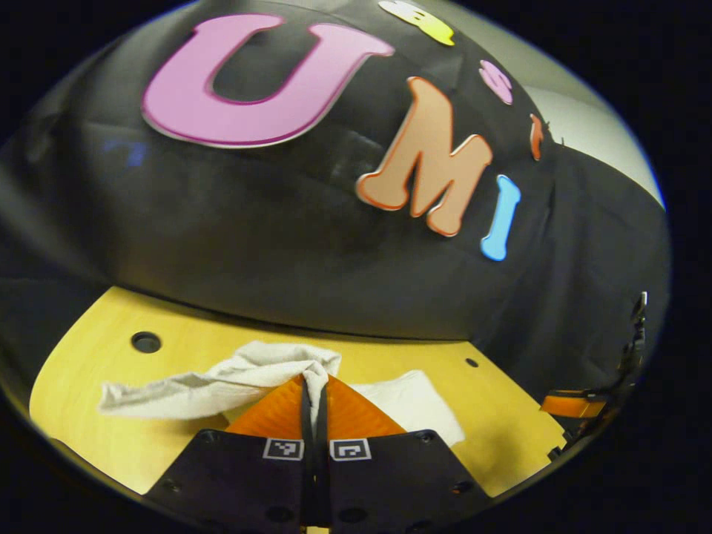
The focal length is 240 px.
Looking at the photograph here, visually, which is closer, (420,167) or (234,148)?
(234,148)

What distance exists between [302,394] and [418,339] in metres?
0.604

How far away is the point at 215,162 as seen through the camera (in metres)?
0.253

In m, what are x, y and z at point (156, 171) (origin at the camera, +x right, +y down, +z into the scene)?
(-0.273, -0.159, 0.219)

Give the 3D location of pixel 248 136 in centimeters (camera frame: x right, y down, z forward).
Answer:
(-13.5, -20.3, 25.0)

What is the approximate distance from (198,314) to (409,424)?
1.473 feet

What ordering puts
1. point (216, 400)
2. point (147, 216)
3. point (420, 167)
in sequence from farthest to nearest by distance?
point (420, 167) → point (147, 216) → point (216, 400)

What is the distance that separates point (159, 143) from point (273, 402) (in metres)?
0.371

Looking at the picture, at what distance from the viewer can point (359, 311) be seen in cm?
49.5

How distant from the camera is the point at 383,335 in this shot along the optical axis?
569 mm

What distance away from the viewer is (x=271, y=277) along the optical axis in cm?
38.7

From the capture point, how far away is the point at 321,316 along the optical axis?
1.548ft

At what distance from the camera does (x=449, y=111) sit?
1.096 ft

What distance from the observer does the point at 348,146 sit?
0.313m

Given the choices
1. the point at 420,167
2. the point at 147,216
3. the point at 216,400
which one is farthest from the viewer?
the point at 420,167

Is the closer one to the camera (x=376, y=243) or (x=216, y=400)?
(x=216, y=400)

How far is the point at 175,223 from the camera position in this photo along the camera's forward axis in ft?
0.898

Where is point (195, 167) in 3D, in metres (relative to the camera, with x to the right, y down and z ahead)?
(-0.214, -0.160, 0.245)

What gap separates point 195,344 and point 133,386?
154mm

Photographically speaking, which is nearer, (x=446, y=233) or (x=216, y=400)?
(x=216, y=400)

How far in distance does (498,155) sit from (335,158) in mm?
403

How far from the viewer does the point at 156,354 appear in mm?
240

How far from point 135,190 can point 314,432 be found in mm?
394
